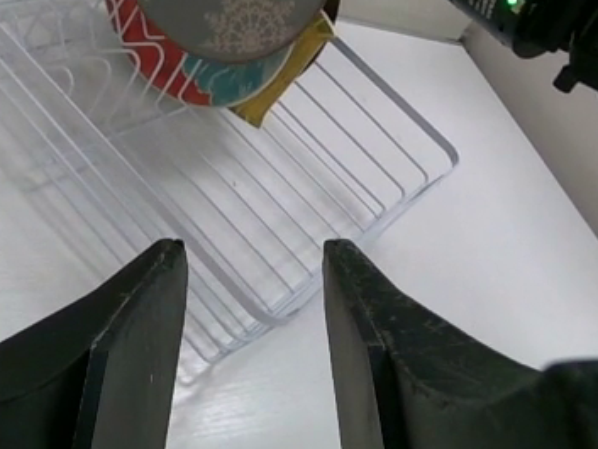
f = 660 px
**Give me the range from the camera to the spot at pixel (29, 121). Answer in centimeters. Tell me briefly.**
Looks like 52.1 cm.

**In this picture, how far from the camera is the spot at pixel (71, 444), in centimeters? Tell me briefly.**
Somewhere near 7.1 cm.

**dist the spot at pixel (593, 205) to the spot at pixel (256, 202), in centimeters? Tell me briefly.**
roughly 56.5 cm

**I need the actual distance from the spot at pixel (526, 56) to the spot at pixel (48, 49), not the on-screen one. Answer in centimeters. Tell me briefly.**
Straight line: 42.5 cm.

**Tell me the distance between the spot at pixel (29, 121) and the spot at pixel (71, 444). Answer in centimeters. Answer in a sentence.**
The distance is about 50.1 cm.

